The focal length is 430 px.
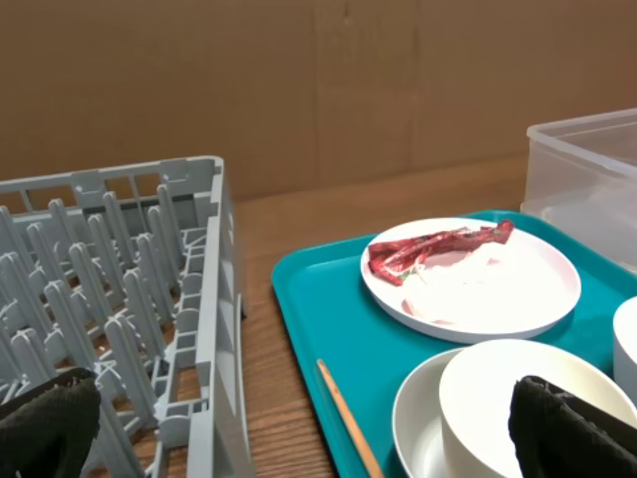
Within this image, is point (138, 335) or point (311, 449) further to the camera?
point (138, 335)

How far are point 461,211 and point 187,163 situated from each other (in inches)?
13.18

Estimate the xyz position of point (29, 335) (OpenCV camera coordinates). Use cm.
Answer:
(-16.5, 5.5, 23.9)

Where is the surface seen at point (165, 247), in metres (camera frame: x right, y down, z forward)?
(-0.148, 0.008, 0.410)

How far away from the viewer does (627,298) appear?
37.6cm

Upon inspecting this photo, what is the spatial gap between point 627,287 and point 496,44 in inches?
15.31

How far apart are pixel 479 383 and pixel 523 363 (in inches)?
1.00

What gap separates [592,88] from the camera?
0.686 metres

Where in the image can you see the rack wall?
[219, 306]

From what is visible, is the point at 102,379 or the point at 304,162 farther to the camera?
the point at 304,162

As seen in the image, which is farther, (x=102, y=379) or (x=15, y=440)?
(x=102, y=379)

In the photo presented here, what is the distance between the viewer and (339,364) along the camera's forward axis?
1.084 ft

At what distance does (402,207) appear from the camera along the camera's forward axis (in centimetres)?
56.6

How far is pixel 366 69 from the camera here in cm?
57.5

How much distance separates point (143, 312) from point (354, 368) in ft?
0.526

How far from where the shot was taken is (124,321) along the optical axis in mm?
247

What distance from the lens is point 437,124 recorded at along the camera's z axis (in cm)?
64.3

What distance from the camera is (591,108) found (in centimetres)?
70.4
